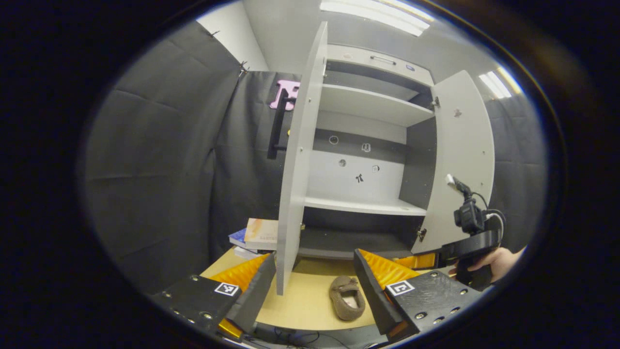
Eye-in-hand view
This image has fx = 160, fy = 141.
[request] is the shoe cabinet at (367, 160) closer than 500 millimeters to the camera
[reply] no
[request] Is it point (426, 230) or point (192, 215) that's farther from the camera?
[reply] point (192, 215)
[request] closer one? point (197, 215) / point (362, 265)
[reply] point (362, 265)
